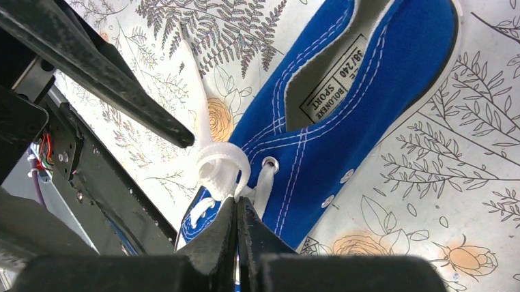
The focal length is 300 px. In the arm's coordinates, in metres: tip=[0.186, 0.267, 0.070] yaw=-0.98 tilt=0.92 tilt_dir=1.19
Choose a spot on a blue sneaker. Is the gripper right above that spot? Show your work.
Blue sneaker: at (366, 61)
Where the gripper would land: (296, 181)
Offset right in the image ≈ 0.059 m
Offset up in the image ≈ 0.061 m
Image right, in the arm's axes = (cos(yaw), sin(yaw)) = (cos(-0.98), sin(-0.98)) = (0.557, -0.830)
Image up, in the arm's axes = (-sin(yaw), cos(yaw)) = (0.830, 0.557)
Move = offset right × image right + offset up × image up = 0.059 × (0.557, -0.830) + 0.061 × (0.830, 0.557) = (0.083, -0.015) m
Target = tip + move = (0.186, 0.267) + (0.083, -0.015) = (0.269, 0.252) m
Length of the move = √(0.083² + (-0.015)²) = 0.084 m
Lined up (within 0.02 m)? 0.084 ≥ 0.02, so no
